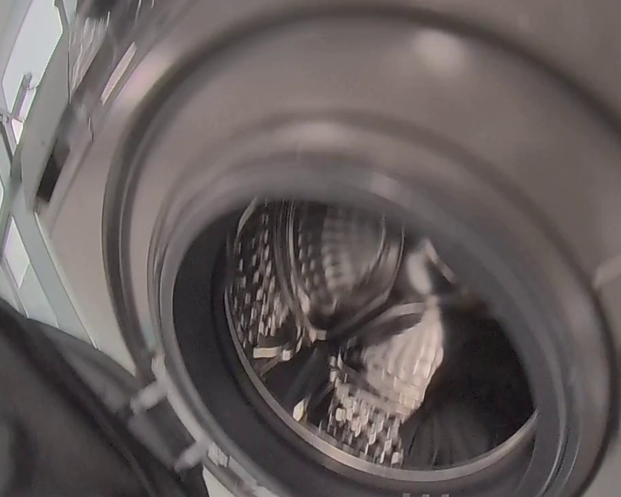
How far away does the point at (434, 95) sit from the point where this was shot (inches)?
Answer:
5.5 inches
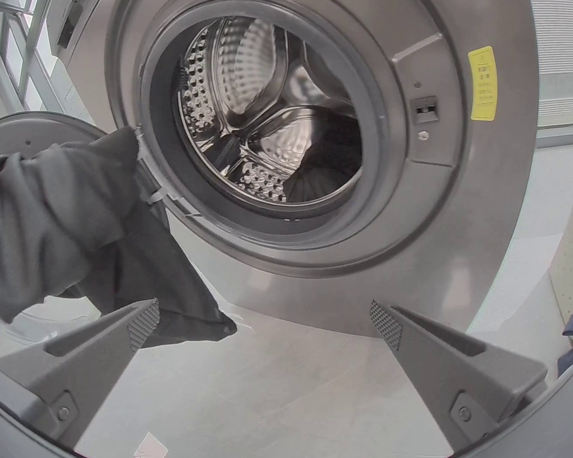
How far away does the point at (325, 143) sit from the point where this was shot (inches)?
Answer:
19.9 inches
